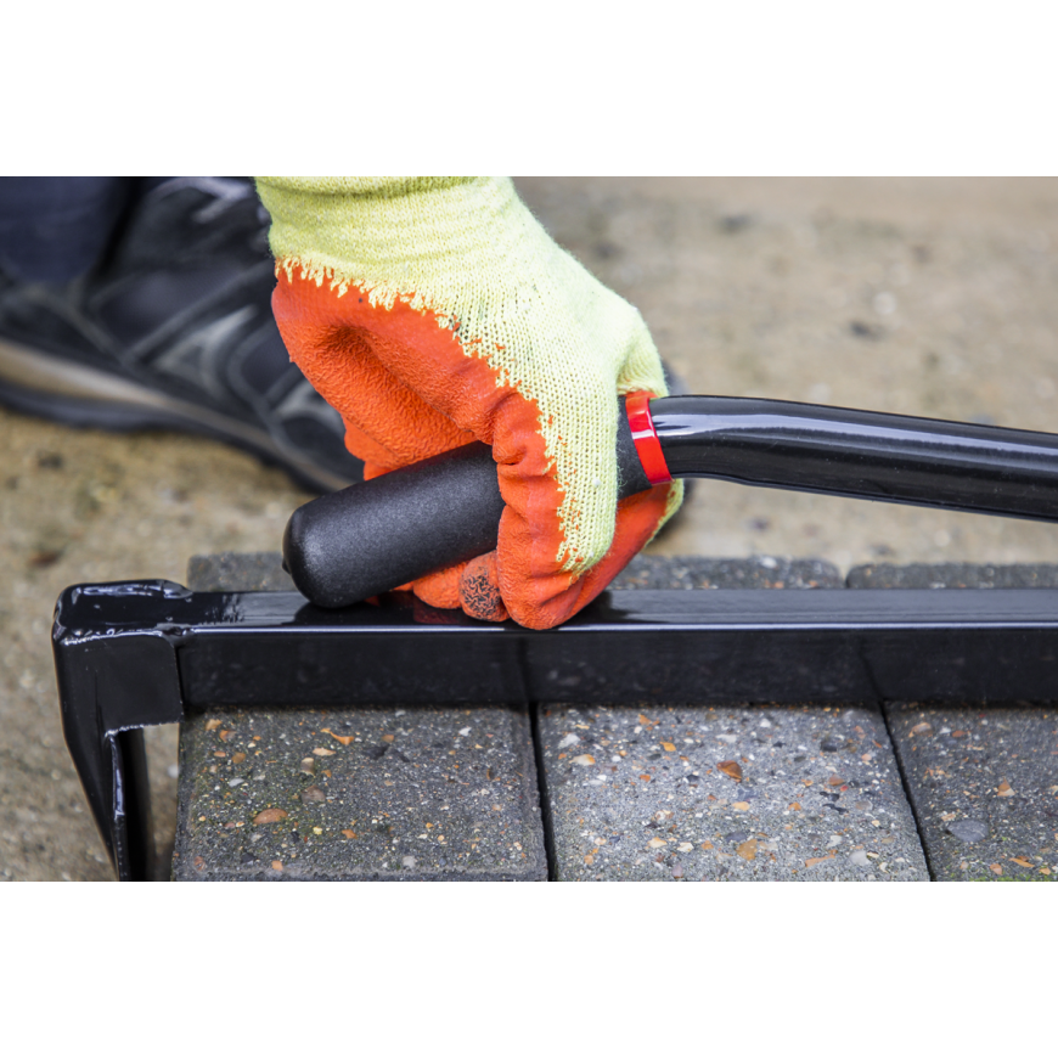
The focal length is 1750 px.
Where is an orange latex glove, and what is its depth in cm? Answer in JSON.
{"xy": [472, 370], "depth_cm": 46.4}
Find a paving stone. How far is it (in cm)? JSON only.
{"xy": [715, 815], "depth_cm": 49.5}
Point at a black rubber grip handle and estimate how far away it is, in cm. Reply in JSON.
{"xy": [411, 524], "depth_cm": 48.8}
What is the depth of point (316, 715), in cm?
51.9
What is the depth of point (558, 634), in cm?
50.0
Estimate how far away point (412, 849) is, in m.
0.482
